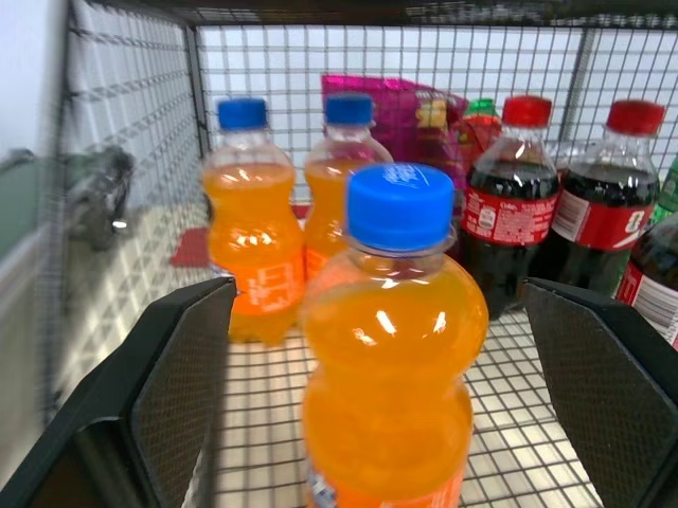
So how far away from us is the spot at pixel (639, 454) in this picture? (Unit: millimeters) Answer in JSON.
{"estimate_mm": 63}
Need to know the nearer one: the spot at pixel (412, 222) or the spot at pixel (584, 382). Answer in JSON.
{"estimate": "spot at pixel (584, 382)"}
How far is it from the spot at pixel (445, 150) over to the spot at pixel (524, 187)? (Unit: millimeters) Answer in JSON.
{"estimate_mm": 137}
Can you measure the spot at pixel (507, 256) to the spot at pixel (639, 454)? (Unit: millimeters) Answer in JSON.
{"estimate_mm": 224}
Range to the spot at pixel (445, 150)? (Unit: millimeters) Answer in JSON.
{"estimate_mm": 382}
